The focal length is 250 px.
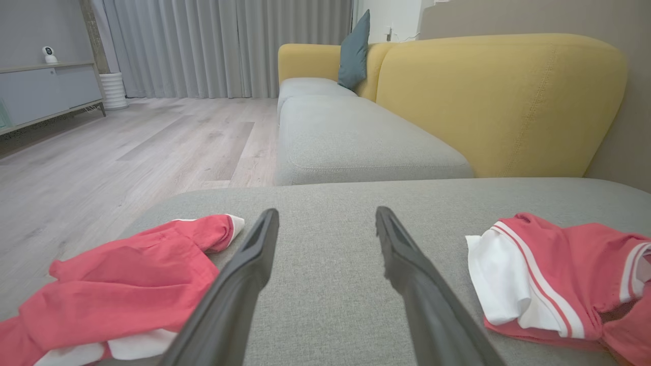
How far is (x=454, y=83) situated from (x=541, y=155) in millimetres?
376

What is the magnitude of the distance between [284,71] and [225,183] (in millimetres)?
1890

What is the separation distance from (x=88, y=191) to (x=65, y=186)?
161mm

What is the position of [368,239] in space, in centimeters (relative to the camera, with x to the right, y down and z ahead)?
(5.6, 5.8, 32.2)

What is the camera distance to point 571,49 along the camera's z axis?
547 millimetres

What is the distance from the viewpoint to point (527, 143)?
25.00 inches

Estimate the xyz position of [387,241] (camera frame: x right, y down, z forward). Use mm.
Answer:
(22, 17, 87)

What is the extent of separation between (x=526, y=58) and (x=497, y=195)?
43.5cm

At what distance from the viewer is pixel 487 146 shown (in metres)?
0.717

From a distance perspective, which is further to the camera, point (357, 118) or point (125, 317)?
point (357, 118)

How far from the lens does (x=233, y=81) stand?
342.3cm

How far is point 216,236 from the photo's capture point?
0.964 feet

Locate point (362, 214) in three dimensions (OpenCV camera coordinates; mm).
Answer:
(56, 30, 375)

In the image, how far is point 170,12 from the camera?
116.04 inches

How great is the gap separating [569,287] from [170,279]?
367 millimetres

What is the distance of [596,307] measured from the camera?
198 millimetres

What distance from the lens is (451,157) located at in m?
0.722

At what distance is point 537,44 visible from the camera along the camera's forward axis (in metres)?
0.593

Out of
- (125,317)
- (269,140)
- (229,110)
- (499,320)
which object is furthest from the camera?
(229,110)

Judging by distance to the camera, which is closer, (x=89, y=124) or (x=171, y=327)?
(x=171, y=327)

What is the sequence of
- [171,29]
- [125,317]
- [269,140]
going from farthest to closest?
[171,29] > [269,140] > [125,317]

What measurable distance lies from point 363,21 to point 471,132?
1.398 meters
